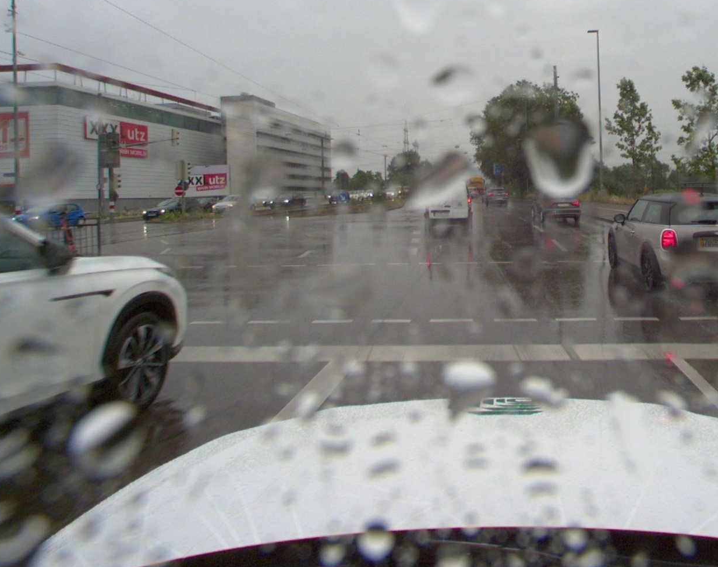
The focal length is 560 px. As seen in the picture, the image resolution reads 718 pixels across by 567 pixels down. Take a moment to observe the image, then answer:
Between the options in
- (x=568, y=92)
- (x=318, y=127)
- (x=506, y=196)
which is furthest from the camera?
(x=568, y=92)

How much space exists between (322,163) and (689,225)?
30.0 m

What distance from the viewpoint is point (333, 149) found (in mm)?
35016

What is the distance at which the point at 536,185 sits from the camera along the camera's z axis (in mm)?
55542

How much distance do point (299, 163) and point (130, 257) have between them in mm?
31278

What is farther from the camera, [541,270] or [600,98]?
[600,98]

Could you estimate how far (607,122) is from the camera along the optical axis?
33.0 metres

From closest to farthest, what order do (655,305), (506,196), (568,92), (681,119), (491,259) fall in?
(655,305), (491,259), (681,119), (506,196), (568,92)

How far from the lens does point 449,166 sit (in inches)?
758

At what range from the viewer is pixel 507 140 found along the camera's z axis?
221 ft

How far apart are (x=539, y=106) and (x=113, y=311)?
67.1 meters

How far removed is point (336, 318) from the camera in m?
7.10

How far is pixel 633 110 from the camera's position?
103 ft

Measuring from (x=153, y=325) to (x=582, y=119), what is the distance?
4701 cm

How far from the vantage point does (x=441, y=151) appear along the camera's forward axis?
62.6 feet

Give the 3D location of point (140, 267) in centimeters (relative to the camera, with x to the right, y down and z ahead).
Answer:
(-150, -15, 455)

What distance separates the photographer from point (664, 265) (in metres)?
6.82

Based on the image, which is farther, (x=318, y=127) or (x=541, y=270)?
(x=318, y=127)

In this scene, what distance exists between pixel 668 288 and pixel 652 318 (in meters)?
0.45

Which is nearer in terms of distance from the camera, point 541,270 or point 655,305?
point 655,305

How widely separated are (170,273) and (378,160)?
3135 cm

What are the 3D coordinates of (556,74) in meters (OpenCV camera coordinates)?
(18.08, -18.87, 47.74)

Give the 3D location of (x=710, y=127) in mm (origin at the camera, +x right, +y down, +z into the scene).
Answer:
(15765, -6691, 22150)
